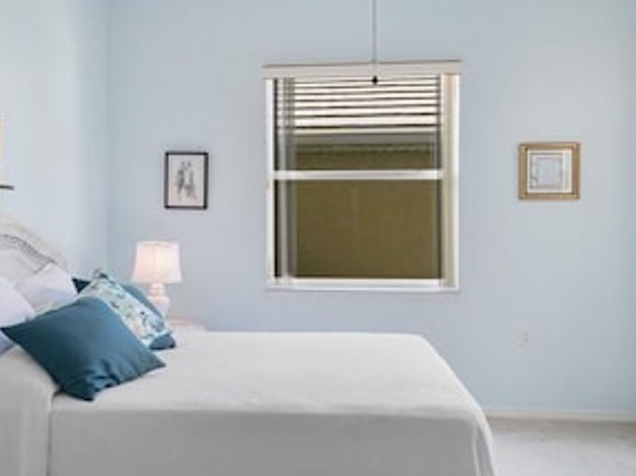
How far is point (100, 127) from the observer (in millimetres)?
4394

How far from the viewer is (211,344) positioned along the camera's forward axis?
321 centimetres

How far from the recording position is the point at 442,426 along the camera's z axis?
2.25m

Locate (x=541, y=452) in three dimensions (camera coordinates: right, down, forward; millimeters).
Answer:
(1152, 1119, 3798)

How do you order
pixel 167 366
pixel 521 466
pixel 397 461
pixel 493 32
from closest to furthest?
pixel 397 461, pixel 167 366, pixel 521 466, pixel 493 32

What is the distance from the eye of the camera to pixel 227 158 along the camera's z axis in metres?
4.52

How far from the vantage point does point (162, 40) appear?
14.8 ft

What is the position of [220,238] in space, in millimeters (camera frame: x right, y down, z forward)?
(-648, -3, 4545)

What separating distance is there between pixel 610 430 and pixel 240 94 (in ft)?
9.85

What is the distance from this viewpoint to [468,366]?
4.47 m

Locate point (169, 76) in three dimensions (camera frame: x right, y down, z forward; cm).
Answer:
(-98, -106, 451)

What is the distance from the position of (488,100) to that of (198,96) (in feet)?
6.00

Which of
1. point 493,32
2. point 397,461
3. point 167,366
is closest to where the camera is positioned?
point 397,461

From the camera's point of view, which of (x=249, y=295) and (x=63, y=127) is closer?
(x=63, y=127)

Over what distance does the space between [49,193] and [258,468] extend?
2099mm

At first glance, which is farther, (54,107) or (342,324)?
(342,324)

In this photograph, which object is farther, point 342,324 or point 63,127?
point 342,324

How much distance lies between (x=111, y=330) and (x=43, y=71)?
169cm

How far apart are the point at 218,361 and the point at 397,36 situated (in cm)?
252

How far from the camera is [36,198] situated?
3.47 meters

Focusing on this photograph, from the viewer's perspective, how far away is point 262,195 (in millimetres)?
4531

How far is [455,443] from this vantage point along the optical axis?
2242 millimetres

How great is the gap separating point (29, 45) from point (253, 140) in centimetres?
156
